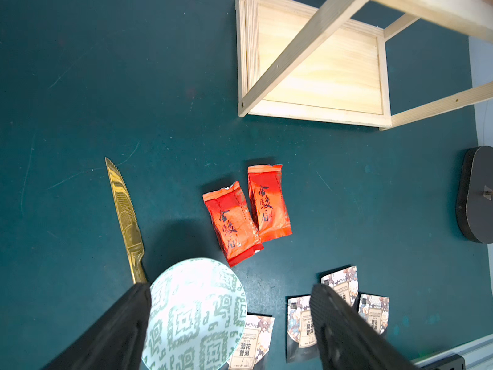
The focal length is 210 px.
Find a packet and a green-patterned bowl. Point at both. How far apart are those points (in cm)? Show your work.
Packet: at (225, 202), depth ~ 27.7 cm
Green-patterned bowl: at (198, 310), depth ~ 26.5 cm
Difference in the image plane ~ 13.3 cm
Depth difference = 27.7 - 26.5 = 1.2 cm
Distance = sqrt(difference in the image plane**2 + depth difference**2) = sqrt(13.3**2 + 1.2**2) = 13.4 cm
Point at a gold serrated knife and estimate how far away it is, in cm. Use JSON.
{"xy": [124, 208], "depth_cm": 25.6}
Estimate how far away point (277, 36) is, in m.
0.323
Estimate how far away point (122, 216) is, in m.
0.254
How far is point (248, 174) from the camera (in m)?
0.303
